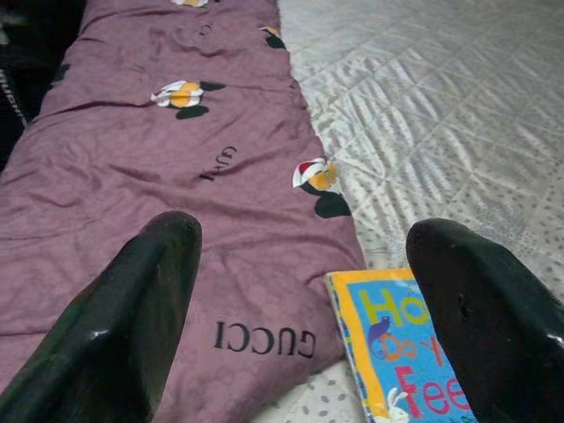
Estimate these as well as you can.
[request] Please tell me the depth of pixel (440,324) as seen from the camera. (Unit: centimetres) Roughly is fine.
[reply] 8 cm.
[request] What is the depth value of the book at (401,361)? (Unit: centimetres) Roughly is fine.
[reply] Around 35 cm.
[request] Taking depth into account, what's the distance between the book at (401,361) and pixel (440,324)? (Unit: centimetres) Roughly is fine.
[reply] I'd say 30 cm.
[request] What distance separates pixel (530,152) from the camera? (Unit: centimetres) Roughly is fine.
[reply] Around 59 cm.
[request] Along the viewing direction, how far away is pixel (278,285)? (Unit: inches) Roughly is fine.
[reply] It's roughly 14 in from the lens.
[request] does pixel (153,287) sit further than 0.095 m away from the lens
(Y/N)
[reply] N.
